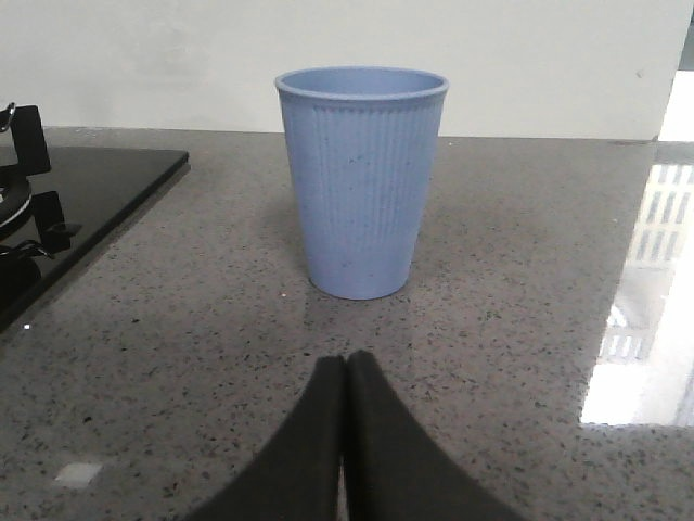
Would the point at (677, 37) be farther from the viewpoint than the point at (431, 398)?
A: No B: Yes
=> B
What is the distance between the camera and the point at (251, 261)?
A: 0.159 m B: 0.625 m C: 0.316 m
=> C
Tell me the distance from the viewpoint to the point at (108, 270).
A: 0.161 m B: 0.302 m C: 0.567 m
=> B
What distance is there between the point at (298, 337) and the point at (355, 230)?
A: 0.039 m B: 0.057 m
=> B
